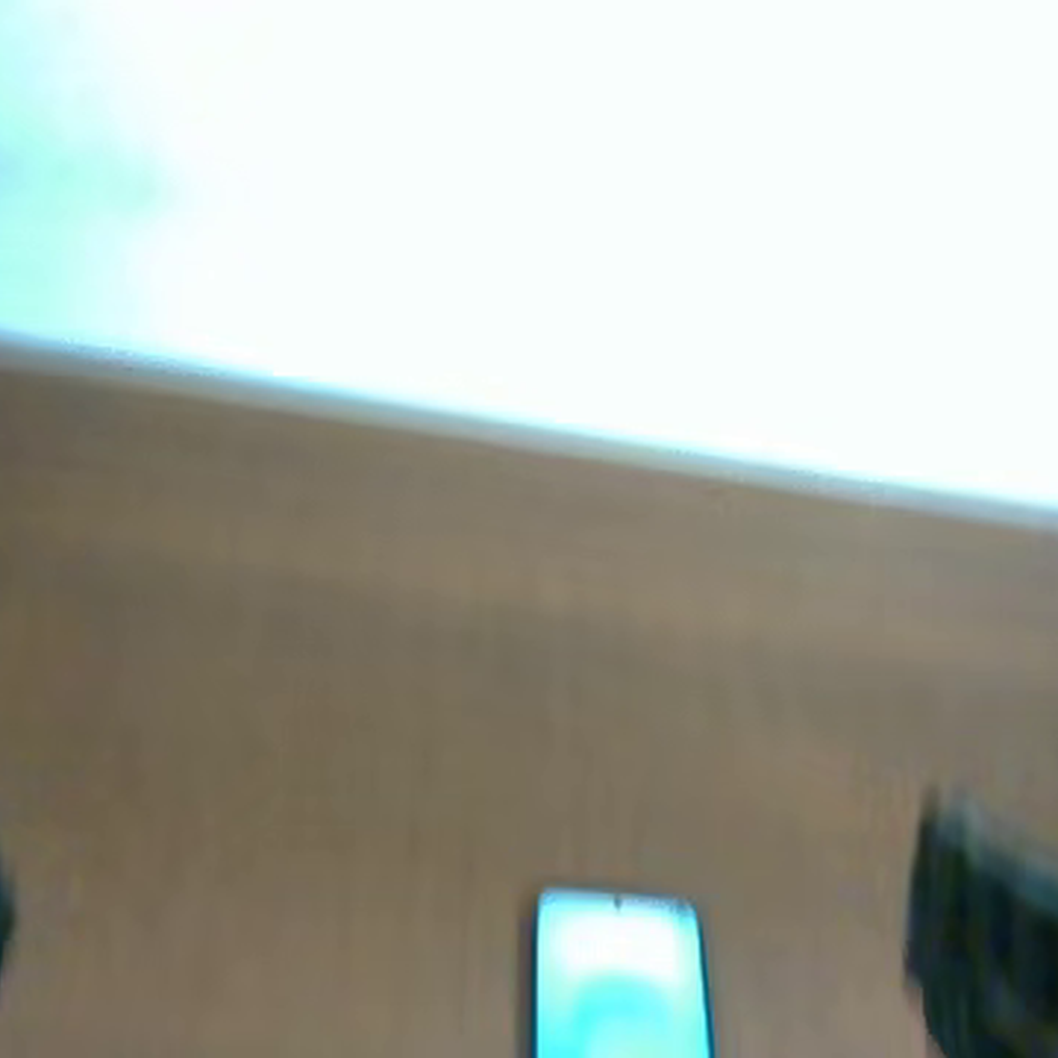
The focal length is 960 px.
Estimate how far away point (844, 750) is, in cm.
48.1
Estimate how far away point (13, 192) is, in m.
0.532
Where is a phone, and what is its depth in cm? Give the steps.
Position in the image: (621, 983)
Edge pixels: (536, 972), (703, 972)
Size in pixels = 703 − 536 = 167 px
Real size ≈ 7.1 cm
Depth = focal length × real size ÷ size in pixels = 960 × 7.1 ÷ 167 = 40.8 cm
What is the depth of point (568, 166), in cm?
49.8
